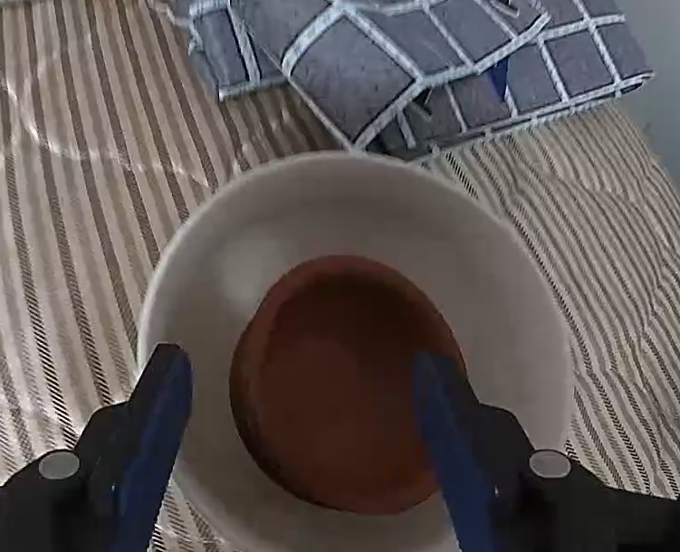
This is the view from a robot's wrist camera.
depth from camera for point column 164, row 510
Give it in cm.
That's 16.6cm.

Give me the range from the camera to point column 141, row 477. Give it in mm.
Its depth is about 81mm.

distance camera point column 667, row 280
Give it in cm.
Roughly 27.8cm from the viewpoint.

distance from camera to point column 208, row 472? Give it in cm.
The depth is 12.8cm.

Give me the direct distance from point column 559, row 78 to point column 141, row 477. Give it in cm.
30.1cm

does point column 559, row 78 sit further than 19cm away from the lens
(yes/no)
yes

